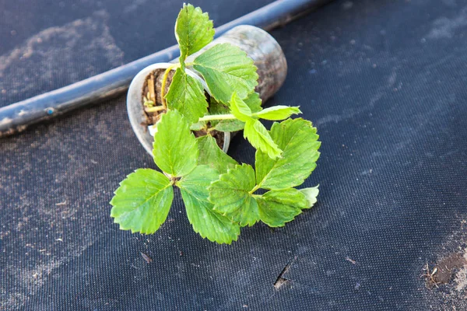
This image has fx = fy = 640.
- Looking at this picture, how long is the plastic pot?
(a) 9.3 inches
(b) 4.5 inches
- (b) 4.5 inches
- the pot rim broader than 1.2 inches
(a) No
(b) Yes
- (b) Yes
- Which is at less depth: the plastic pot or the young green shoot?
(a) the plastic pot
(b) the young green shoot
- (b) the young green shoot
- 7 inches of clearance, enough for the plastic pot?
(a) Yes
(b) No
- (a) Yes
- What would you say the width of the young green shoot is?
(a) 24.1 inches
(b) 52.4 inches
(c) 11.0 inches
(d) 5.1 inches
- (d) 5.1 inches
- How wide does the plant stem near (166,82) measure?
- 0.1 inches
